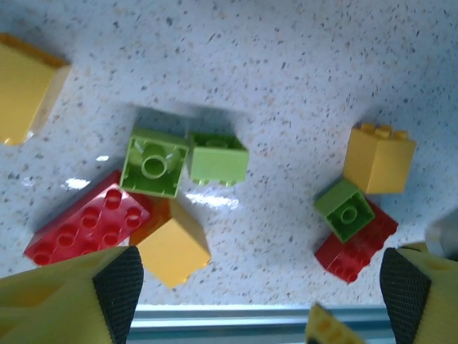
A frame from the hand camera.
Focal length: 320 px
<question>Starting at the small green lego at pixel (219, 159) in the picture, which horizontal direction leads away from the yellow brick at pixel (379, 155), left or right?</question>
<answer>Left.</answer>
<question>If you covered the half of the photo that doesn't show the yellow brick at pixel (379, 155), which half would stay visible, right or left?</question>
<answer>Right.</answer>
